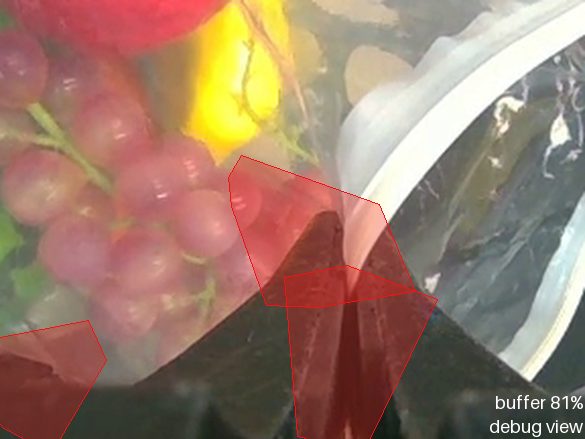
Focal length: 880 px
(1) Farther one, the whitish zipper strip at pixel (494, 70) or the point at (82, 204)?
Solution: The point at (82, 204) sits farther back.
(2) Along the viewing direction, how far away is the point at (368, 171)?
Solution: Close to 11.4 centimeters.
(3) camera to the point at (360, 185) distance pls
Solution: Approximately 11.4 centimeters.
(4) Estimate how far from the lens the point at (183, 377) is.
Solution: 8.4 centimeters, roughly.
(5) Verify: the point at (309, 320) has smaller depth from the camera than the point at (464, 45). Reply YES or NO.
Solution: YES
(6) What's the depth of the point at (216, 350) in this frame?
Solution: About 9.1 centimeters from the camera.
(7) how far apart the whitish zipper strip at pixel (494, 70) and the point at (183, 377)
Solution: About 6.1 centimeters.
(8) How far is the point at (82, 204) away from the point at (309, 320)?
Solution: Just about 13.5 centimeters.
